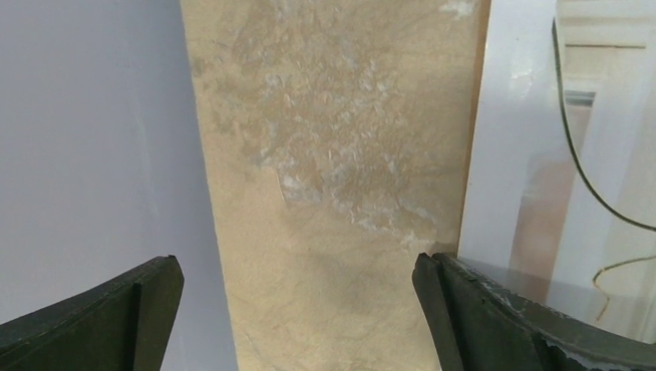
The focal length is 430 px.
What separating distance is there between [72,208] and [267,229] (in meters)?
0.102

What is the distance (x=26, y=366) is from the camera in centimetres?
7.1

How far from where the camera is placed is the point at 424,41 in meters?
0.135

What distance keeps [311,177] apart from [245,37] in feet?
0.212

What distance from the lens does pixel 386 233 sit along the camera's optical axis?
16.0 centimetres

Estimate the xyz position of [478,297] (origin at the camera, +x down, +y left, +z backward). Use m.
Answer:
(0.027, -0.037, -0.105)

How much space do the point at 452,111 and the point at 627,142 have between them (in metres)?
0.047

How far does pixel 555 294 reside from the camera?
0.421 feet

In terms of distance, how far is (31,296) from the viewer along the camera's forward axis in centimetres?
20.4

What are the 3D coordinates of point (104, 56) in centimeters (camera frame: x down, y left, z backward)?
(-6.6, 11.4, -21.9)

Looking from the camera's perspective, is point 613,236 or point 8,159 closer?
point 613,236

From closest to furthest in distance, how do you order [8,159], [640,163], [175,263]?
1. [640,163]
2. [175,263]
3. [8,159]

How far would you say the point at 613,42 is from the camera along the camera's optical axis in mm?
106

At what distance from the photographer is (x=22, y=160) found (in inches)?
7.67

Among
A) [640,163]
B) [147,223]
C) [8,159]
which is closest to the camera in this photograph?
[640,163]

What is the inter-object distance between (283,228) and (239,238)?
0.108 ft

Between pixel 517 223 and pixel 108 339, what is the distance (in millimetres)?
115

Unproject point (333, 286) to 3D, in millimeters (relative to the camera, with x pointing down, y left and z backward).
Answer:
(43, -2, -183)

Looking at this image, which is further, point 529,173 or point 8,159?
point 8,159

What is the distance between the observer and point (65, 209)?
21.2cm

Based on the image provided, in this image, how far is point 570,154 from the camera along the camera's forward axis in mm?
117

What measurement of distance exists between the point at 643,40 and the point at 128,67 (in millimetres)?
222

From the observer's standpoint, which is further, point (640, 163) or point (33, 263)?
point (33, 263)
